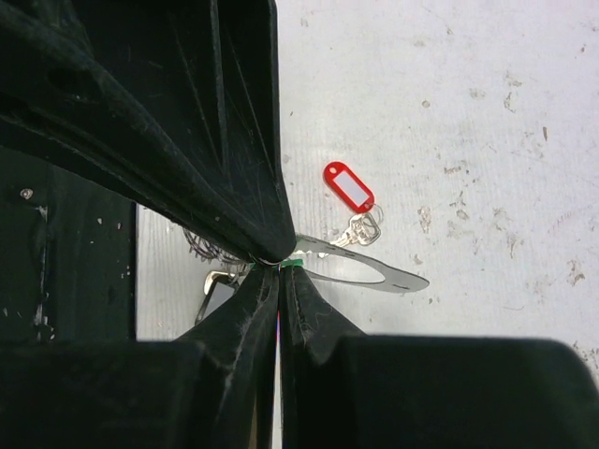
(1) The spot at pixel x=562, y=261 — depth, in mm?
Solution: About 340 mm.
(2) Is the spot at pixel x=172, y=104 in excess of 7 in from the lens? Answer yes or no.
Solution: No.
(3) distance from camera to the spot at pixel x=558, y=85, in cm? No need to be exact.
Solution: About 37 cm.
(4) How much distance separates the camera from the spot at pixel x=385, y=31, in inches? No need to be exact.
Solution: About 14 in.
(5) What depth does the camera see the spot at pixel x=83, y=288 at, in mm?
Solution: About 290 mm.
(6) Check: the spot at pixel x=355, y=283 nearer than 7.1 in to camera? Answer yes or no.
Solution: No.
